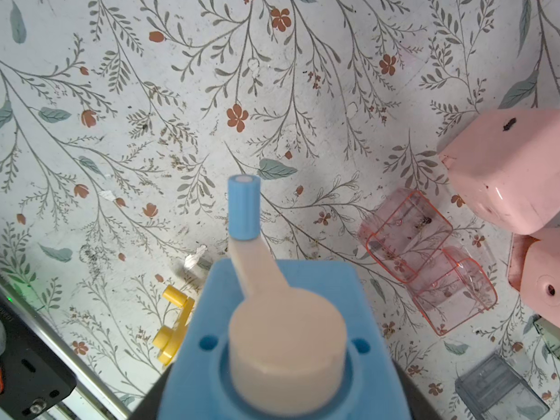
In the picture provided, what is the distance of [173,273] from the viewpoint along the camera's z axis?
281mm

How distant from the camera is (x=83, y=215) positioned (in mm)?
265

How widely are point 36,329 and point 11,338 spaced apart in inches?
0.69

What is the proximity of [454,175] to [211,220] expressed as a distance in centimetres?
19.6

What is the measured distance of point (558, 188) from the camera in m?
0.185

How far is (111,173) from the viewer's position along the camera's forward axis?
0.840 ft

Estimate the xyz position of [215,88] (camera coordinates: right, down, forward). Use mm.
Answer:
(-50, -90, 240)

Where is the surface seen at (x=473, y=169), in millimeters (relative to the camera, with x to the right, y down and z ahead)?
(131, -25, 201)

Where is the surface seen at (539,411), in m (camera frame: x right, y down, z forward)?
(0.289, 0.209, 0.333)

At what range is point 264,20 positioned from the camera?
9.00 inches

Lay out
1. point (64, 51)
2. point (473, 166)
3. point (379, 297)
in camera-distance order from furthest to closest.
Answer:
point (379, 297)
point (64, 51)
point (473, 166)

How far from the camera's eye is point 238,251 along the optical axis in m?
0.101

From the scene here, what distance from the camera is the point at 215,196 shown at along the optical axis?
0.864ft

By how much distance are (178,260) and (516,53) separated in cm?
32.7

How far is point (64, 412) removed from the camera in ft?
1.045

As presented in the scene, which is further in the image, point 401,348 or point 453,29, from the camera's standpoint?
point 401,348

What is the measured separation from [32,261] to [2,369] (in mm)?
101

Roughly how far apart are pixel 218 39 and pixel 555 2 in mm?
264

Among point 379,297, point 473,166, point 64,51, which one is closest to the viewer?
point 473,166

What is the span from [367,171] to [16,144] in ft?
0.932

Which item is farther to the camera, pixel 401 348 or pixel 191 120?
pixel 401 348

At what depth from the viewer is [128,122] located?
9.69 inches
